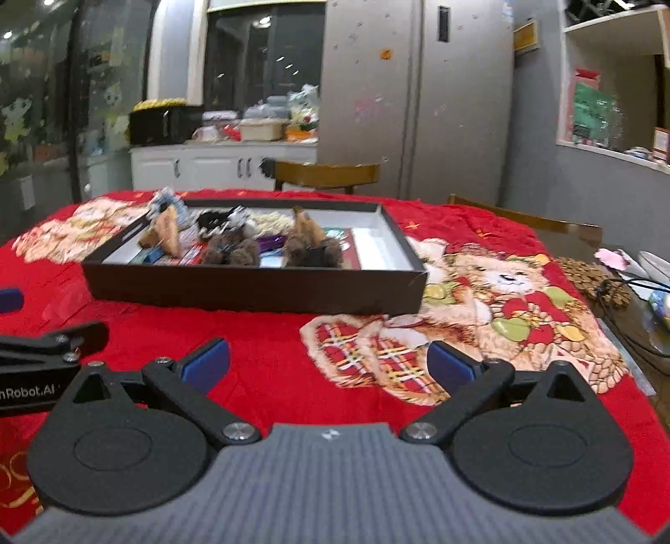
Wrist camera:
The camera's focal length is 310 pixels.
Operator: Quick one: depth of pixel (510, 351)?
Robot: It's 21.6 cm away.
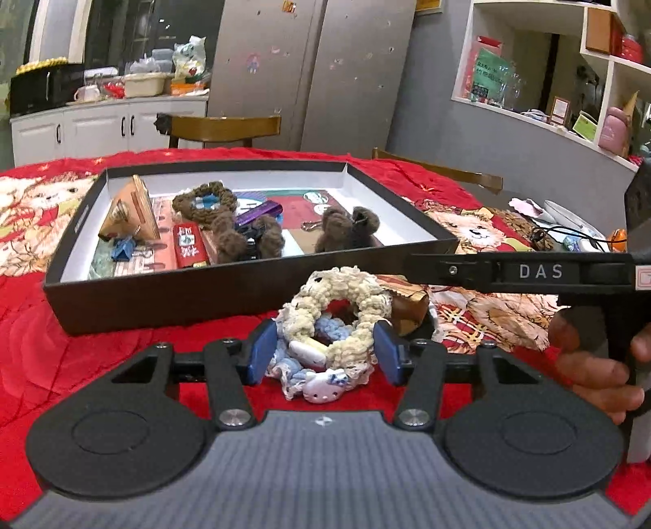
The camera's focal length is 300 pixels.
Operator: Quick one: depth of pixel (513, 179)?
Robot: It's 91.7 cm away.
